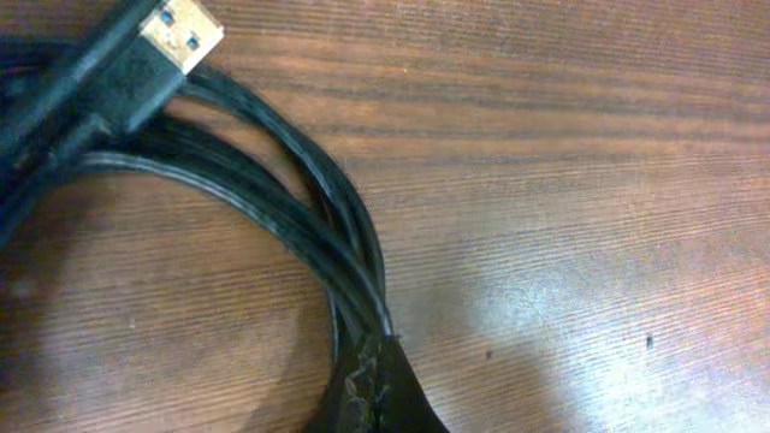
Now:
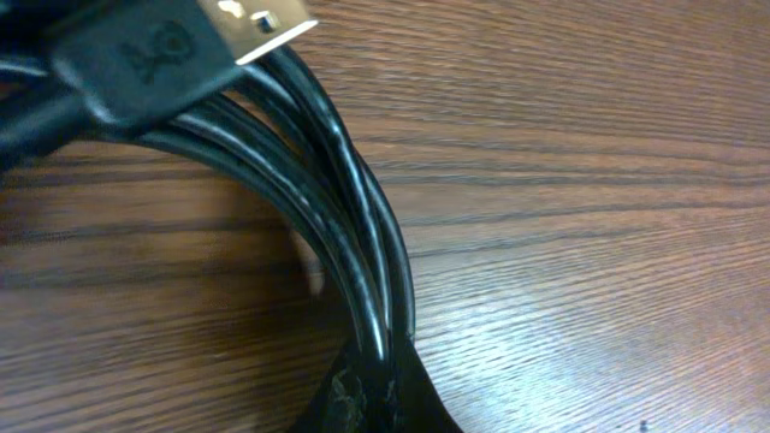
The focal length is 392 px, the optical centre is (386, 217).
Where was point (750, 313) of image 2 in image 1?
[764, 248]
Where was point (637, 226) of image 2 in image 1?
[639, 154]
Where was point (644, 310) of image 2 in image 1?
[648, 233]
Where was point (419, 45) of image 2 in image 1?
out of view
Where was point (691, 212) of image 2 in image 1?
[696, 144]
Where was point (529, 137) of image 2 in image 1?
[531, 67]
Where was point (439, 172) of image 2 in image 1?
[449, 94]
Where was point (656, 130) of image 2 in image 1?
[657, 65]
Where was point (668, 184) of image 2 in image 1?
[671, 117]
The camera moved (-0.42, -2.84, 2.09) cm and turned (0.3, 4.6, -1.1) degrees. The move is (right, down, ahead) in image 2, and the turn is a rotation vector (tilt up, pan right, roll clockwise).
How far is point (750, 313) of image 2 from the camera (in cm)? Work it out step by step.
Match in image 1: (764, 248)
Lens distortion: small
With the camera's turn undone = (764, 248) rotated by (-0.3, -4.6, 1.1) degrees = (707, 254)
Parallax in y = 254 - 313 = -59 px
Pixels from centre = 254 - 217 = 37 px
Depth = (focal length * move down - pixels from centre * move ahead) / parallax = (392 * (-2.84) - 37 * 2.09) / (-59) = (-1113.28 - 77.33) / (-59) = -1190.61 / (-59) = 20.2 cm
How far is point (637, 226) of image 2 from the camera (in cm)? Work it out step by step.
Match in image 1: (639, 154)
Lens distortion: small
With the camera's turn undone = (639, 154) rotated by (-0.3, -4.6, 1.1) degrees = (597, 163)
Parallax in y = 163 - 226 = -63 px
Pixels from centre = 163 - 217 = -54 px
Depth = (focal length * move down - pixels from centre * move ahead) / parallax = (392 * (-2.84) - (-54) * 2.09) / (-63) = (-1113.28 - (-112.86)) / (-63) = -1000.42 / (-63) = 15.9 cm
